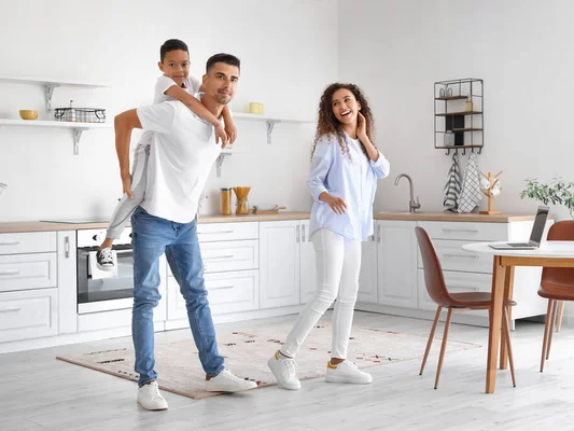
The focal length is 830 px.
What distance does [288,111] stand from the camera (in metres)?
7.22

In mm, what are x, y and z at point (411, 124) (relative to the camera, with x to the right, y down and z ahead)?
(1047, -762, 6952)

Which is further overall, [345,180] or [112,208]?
[112,208]

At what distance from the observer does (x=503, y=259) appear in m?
3.79

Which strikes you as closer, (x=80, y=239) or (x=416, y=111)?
(x=80, y=239)

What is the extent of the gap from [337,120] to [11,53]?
8.75 ft

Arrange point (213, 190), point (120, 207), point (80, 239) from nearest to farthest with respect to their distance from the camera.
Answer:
point (120, 207)
point (80, 239)
point (213, 190)

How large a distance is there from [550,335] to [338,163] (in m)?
1.61

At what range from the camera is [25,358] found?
488 centimetres

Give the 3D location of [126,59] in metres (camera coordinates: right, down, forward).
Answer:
(-1.18, -1.15, 6.15)

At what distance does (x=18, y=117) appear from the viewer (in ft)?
18.4

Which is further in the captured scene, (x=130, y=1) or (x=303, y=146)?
(x=303, y=146)

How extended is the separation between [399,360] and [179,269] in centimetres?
153

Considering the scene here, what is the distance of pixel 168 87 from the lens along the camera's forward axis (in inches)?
140

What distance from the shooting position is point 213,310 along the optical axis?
19.7 ft

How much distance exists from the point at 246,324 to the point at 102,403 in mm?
2345

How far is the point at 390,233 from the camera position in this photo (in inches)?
252

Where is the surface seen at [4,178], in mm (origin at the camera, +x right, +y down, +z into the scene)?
(-1882, -248, 5570)

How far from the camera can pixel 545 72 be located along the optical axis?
6013 mm

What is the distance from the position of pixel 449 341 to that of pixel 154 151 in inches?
101

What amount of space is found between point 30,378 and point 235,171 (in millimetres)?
2915

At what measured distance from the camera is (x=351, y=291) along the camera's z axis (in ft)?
13.1

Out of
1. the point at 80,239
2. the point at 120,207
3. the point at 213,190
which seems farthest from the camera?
the point at 213,190
